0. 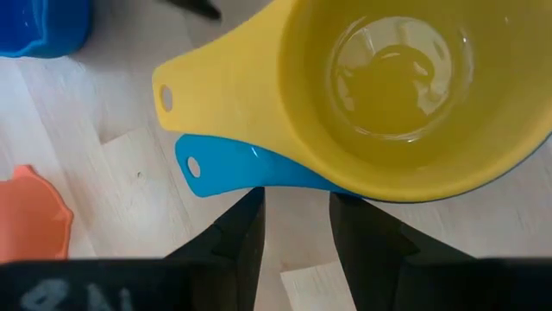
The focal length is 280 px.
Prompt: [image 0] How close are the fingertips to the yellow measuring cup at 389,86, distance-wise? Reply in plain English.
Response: My estimate: 5.7 cm.

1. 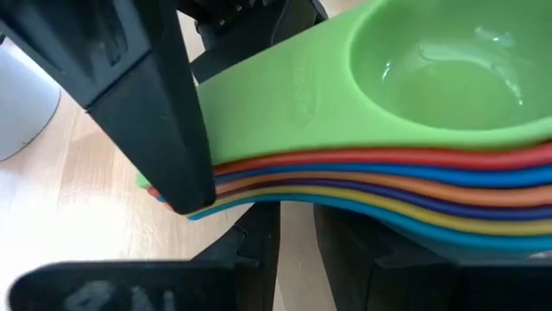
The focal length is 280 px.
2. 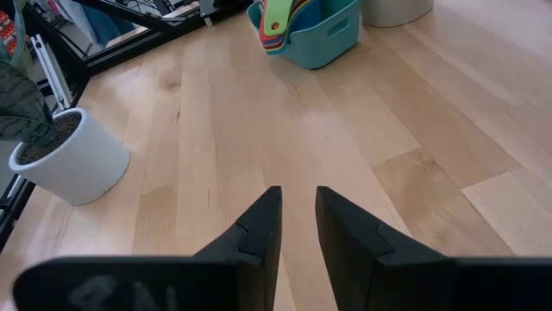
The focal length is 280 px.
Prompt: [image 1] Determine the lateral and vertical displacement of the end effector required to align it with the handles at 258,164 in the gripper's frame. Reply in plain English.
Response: About 1.4 cm to the left and 3.0 cm up.

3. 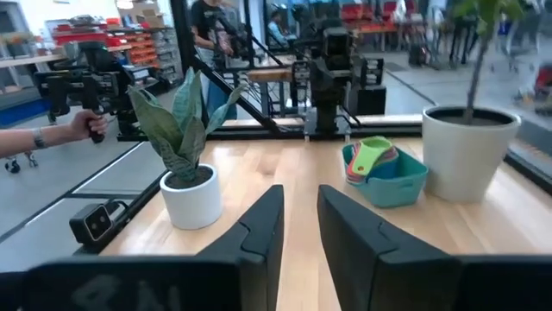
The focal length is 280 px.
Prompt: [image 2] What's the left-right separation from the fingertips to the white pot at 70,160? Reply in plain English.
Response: 22.7 cm to the left to line up with the white pot at 70,160.

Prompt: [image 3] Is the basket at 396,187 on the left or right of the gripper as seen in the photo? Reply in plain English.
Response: From what I can see, right.

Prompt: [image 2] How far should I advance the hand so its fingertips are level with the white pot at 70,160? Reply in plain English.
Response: It's 17.8 cm.

